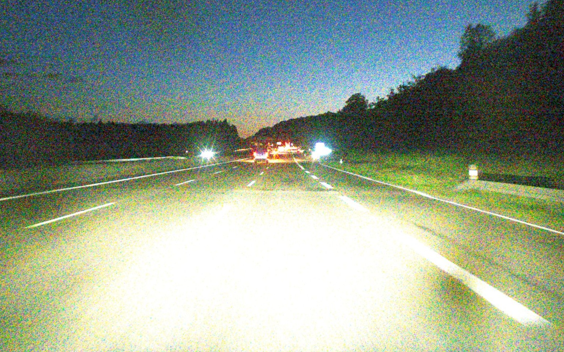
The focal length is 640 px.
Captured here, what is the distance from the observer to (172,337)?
5646 mm

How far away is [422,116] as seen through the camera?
53.9 meters

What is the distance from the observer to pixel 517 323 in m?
6.10

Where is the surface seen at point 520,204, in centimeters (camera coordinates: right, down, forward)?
(691, 80, 1845)

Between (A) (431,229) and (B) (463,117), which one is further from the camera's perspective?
(B) (463,117)

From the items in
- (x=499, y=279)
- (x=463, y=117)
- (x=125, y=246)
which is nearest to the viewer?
(x=499, y=279)

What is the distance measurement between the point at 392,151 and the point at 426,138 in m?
9.48

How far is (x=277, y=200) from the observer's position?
21.9 metres

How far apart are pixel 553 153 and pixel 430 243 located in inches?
648

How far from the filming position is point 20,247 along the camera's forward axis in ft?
35.2

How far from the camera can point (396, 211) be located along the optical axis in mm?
17938

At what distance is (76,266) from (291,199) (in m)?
13.7

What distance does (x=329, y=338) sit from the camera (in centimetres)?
561

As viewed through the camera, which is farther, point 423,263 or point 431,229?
point 431,229

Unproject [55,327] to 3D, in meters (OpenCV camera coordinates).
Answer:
(-2.07, 1.32, 5.92)

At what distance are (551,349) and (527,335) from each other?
425 mm

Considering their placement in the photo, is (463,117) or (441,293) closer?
(441,293)

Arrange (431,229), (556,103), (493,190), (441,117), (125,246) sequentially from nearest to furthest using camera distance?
(125,246), (431,229), (493,190), (556,103), (441,117)

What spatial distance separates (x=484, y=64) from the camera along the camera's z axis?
51669mm

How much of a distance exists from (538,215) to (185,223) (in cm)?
866

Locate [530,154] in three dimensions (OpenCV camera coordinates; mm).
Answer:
(11141, -932, 28385)

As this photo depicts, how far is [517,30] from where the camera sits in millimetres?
56776

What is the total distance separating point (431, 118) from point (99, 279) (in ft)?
157
